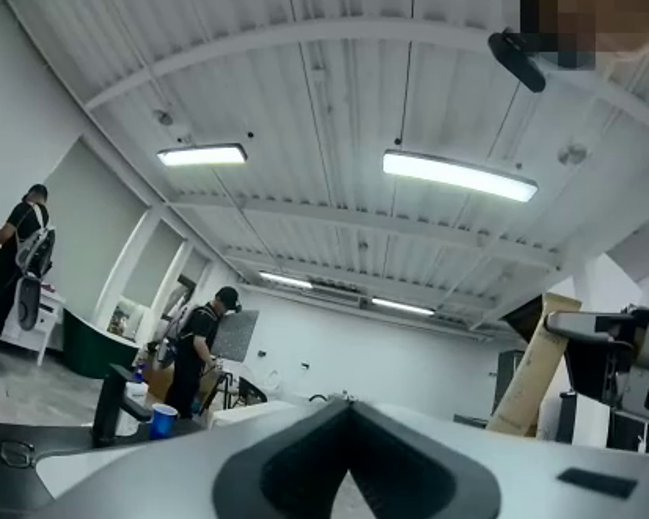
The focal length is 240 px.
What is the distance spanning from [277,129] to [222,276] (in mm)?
4005

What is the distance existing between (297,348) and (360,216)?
10.860 ft

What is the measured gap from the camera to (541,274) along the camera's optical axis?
8.355 ft

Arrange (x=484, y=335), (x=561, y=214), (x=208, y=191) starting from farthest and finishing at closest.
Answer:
(x=484, y=335) → (x=208, y=191) → (x=561, y=214)

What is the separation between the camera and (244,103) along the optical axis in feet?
6.40

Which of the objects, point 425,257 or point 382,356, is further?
point 382,356

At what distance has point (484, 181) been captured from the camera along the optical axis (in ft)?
5.01

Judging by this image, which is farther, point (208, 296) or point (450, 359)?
point (208, 296)

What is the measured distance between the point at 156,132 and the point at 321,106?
2.15m

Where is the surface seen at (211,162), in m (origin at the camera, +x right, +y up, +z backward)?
(-1.137, 0.984, -2.256)

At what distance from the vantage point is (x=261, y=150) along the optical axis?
242.9cm

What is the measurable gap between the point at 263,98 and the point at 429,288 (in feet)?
12.22

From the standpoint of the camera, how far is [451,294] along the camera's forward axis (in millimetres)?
3840

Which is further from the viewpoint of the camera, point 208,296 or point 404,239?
point 208,296

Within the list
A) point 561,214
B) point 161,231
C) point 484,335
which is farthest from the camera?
point 484,335

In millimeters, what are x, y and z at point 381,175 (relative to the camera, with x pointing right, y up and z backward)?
(545, 840, -2271)

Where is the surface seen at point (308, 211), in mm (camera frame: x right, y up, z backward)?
(-198, 599, -2965)

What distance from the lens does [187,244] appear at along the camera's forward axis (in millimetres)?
4424

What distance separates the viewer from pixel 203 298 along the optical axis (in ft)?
16.08

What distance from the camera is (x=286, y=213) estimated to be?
3.02 metres

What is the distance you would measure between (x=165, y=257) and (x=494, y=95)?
504.2cm

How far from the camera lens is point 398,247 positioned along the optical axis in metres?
3.26

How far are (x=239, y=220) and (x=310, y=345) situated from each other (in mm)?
2850
